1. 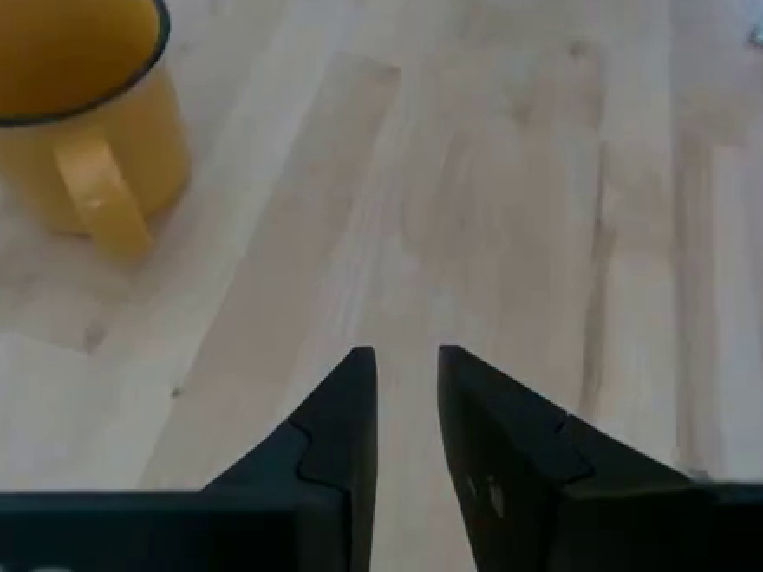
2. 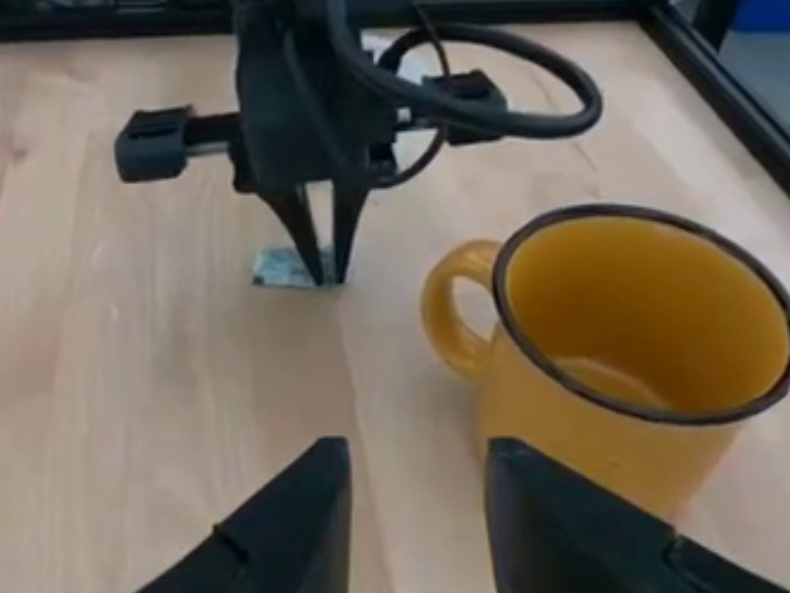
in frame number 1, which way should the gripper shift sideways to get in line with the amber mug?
Left.
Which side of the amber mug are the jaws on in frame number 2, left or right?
Left.
